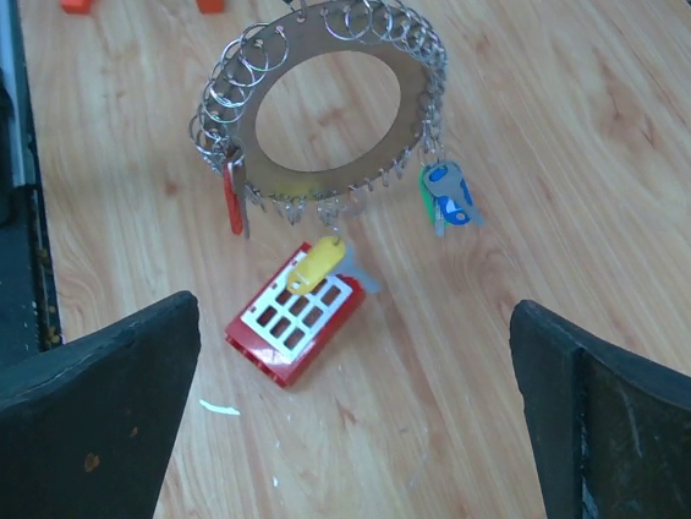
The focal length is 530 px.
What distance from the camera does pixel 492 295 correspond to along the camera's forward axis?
443mm

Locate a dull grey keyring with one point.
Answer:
[339,185]

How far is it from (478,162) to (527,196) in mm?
56

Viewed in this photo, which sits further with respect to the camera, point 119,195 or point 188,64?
point 188,64

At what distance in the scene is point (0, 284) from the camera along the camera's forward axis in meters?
0.473

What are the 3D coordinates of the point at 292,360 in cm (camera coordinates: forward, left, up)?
(40.1, 3.9, -7.6)

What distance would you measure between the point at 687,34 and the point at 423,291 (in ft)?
1.362

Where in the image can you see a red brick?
(294, 316)

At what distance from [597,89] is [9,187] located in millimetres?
582

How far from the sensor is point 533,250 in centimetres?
45.6

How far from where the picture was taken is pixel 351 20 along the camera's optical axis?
0.801 feet

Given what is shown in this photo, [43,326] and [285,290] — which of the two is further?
[43,326]

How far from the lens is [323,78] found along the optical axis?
539 mm

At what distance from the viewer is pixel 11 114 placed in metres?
0.542

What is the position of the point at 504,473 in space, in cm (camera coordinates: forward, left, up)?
(39.2, -12.0, -16.1)

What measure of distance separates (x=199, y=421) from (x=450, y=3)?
49.6 centimetres

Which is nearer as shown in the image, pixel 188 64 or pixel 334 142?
pixel 334 142

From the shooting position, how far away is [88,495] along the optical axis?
0.093m

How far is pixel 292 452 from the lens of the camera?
408 mm
